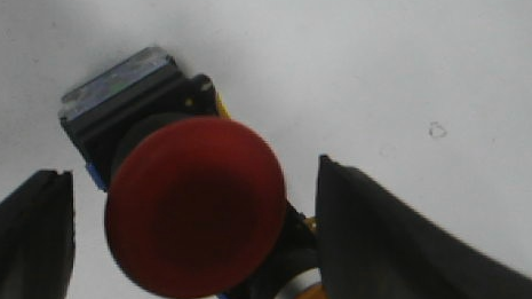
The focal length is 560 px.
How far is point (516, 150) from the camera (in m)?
0.241
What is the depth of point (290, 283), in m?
0.143
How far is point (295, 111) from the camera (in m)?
0.202
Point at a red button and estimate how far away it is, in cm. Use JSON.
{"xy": [196, 210], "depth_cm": 11.1}
